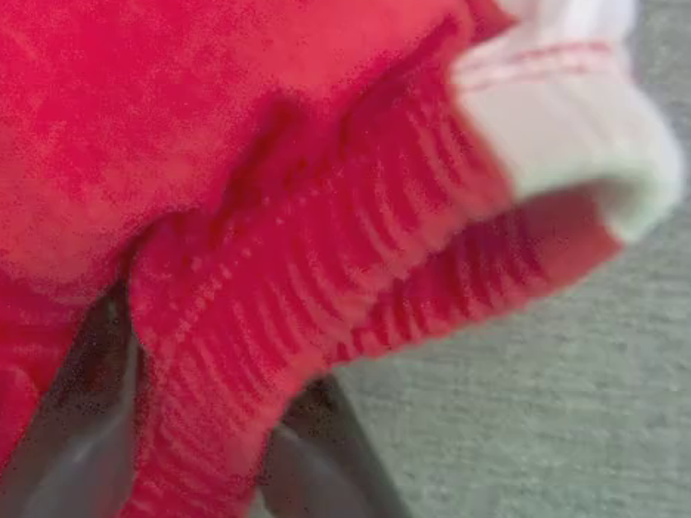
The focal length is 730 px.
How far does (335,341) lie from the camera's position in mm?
86

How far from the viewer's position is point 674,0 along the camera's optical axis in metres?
0.10

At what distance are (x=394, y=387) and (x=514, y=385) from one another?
14 mm

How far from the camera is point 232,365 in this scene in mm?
84

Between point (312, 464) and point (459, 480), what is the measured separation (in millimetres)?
30

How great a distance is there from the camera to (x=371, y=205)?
0.08 metres

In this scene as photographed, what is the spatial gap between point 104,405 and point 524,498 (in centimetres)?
5.4

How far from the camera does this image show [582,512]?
10.0cm

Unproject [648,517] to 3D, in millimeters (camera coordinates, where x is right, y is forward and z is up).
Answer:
(36, 100, -31)

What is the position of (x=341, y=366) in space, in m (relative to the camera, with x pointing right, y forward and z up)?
(-0.001, 0.098, -0.014)

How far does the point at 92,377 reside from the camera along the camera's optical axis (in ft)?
0.27

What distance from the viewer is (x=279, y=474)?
79mm

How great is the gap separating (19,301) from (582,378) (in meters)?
0.07

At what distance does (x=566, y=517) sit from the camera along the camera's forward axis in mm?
99

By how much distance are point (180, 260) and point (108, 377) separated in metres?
0.02

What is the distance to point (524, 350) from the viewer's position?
0.10 m

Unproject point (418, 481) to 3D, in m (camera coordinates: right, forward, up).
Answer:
(0.009, 0.099, -0.028)
